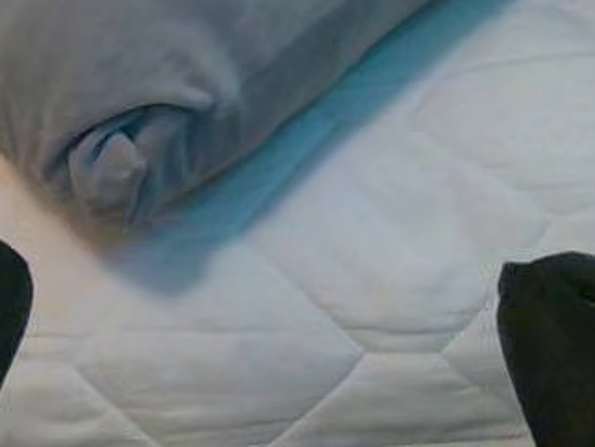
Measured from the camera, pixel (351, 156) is 16.2 in away.
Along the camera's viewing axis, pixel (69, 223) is 16.4 in out.
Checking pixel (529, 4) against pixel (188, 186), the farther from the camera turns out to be pixel (529, 4).
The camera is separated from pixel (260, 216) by 15.8 in.
